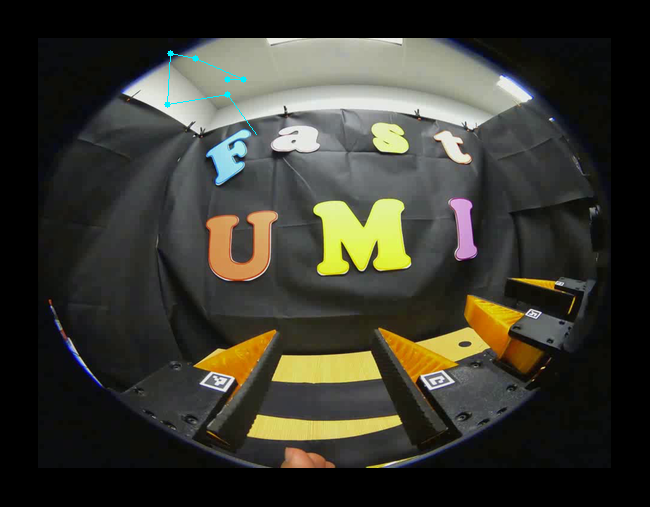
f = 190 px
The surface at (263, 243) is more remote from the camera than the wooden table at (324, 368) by 19.1 centimetres.
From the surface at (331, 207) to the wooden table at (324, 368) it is 60.7 centimetres.
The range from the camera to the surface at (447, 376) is 5.8 centimetres.
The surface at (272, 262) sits 66.7 centimetres from the camera.
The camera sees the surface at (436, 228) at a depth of 65.3 centimetres.
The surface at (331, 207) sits 66.1 centimetres from the camera.
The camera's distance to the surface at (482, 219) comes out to 56.7 centimetres.
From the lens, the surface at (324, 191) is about 67.5 centimetres away.
